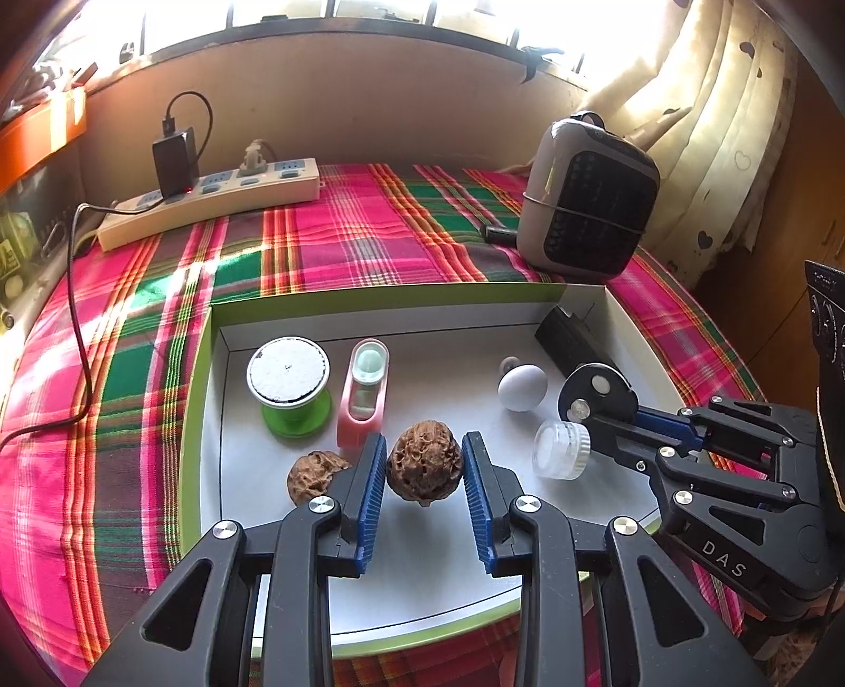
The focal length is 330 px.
The photo shows the power strip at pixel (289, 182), relative to the white tray at pixel (423, 587), on the left.
To reach the walnut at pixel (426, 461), the power strip would have to move horizontally in the image, toward the right.
the power strip is the destination; in depth from the camera, the pink clip goes farther
